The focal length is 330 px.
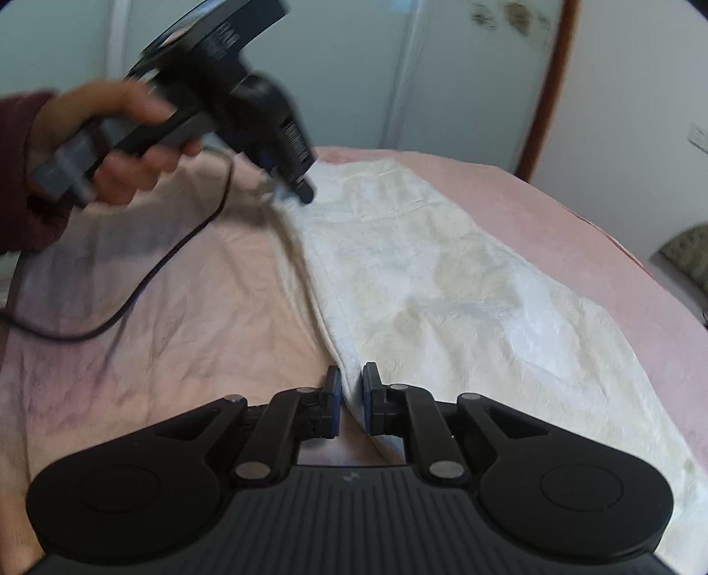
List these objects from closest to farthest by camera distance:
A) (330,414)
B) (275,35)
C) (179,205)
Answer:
(330,414)
(179,205)
(275,35)

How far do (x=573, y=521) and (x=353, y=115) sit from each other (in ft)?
3.324

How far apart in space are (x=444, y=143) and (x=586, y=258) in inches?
34.30

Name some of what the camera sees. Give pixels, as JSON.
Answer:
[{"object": "black cable", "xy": [152, 274]}]

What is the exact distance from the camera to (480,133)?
3.831 feet

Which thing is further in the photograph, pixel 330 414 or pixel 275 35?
pixel 275 35

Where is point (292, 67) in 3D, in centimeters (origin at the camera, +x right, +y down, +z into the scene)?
(-15.3, -59.2, 68.8)

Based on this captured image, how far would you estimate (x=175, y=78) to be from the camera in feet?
0.492

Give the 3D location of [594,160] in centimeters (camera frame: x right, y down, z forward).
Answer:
(107.2, -61.7, 108.4)

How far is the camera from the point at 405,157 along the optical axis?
1.822 ft

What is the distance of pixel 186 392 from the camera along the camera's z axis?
139mm

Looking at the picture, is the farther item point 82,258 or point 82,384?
point 82,258

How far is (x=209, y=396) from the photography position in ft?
0.463

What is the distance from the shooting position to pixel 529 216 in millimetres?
488

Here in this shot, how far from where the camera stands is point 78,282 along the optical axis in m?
0.174

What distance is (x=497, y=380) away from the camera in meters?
0.158

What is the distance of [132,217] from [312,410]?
263 millimetres

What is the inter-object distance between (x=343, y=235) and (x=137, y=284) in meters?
0.160
